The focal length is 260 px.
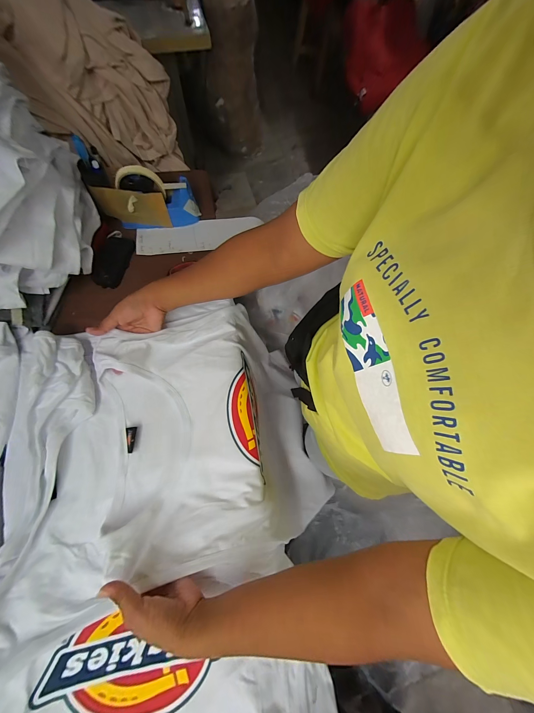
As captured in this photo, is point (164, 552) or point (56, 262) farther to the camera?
point (56, 262)

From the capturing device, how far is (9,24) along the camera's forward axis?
1.347 feet

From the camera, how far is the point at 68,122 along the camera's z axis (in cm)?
48.0

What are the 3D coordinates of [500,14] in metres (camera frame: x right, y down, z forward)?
(0.128, -0.186, 0.140)

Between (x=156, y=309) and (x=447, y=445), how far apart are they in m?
0.42

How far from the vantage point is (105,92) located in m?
0.53

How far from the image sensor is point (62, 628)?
13.03 inches

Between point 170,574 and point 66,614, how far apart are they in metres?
0.14

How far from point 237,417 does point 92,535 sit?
27.1 cm

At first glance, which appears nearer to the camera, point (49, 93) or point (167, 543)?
point (167, 543)

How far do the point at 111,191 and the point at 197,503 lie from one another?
0.57 meters

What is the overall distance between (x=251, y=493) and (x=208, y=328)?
295 mm

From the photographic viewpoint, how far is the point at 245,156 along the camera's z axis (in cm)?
168.4

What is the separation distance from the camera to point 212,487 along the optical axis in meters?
0.41

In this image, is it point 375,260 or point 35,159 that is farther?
point 35,159

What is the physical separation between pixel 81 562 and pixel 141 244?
1.836ft

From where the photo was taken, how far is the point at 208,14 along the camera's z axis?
1020mm

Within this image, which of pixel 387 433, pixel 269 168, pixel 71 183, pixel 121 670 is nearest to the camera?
pixel 387 433

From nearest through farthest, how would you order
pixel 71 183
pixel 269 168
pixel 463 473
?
1. pixel 463 473
2. pixel 71 183
3. pixel 269 168

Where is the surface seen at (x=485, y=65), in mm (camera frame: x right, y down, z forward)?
(123, -164, 144)

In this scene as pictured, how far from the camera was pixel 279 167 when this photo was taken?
1723mm

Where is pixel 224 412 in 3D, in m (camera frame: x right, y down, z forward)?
(-0.076, 0.099, 0.454)

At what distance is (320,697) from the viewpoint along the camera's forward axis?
13.65 inches
